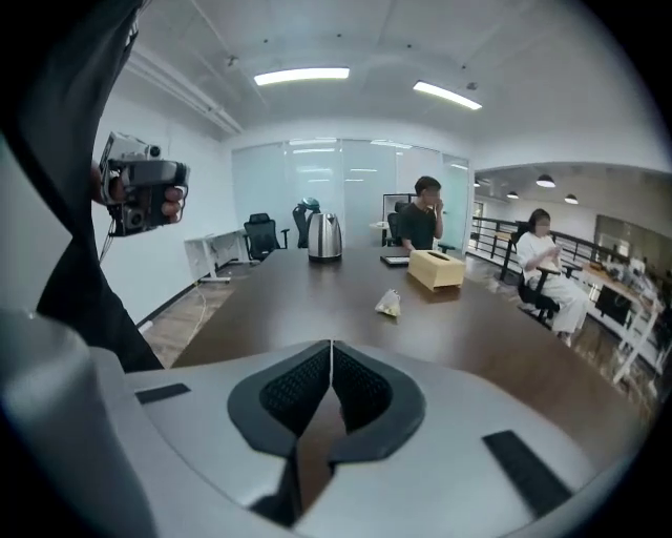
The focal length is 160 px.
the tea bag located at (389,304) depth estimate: 0.34 m
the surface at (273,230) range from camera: 2.56 m
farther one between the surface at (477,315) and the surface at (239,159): the surface at (239,159)
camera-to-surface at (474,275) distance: 2.21 m
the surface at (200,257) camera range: 2.20 m
